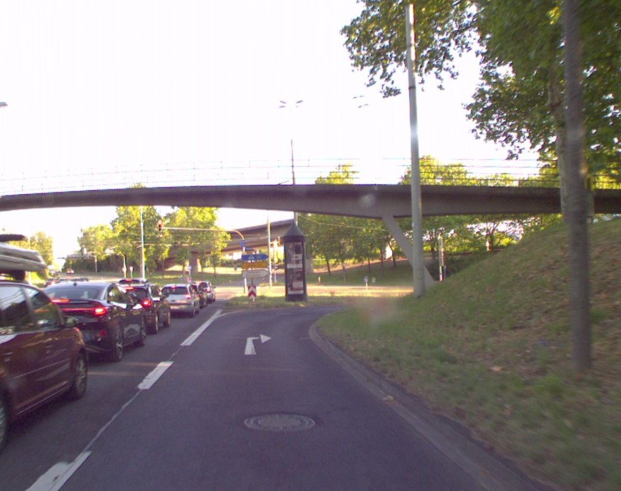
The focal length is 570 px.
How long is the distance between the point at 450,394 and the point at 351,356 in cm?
405

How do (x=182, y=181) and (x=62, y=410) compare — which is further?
(x=182, y=181)

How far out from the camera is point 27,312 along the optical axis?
5723 mm

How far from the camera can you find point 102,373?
8929mm

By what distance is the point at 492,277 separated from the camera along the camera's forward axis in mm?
16355

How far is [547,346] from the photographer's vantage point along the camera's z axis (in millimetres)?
8790

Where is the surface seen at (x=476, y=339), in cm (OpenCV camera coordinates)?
(286, 169, 1056)

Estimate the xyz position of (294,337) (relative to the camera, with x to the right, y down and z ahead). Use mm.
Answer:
(-545, 2438, 15173)

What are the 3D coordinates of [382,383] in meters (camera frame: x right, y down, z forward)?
(0.92, 1.86, 7.79)

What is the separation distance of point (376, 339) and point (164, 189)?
19976 millimetres

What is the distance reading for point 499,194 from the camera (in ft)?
92.3

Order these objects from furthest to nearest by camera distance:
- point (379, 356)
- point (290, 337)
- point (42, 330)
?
point (290, 337) → point (379, 356) → point (42, 330)

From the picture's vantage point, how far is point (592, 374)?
689 centimetres

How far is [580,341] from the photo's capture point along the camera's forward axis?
731cm

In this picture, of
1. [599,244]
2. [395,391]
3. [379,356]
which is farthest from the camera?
[599,244]

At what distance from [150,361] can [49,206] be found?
89.0 ft

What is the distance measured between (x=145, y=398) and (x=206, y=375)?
193cm

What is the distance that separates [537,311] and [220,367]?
603cm

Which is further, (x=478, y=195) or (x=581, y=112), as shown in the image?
(x=478, y=195)

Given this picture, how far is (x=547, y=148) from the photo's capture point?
36690 millimetres

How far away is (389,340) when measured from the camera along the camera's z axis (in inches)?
458

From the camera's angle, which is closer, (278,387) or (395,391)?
(395,391)

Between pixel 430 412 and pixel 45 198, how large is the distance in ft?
102
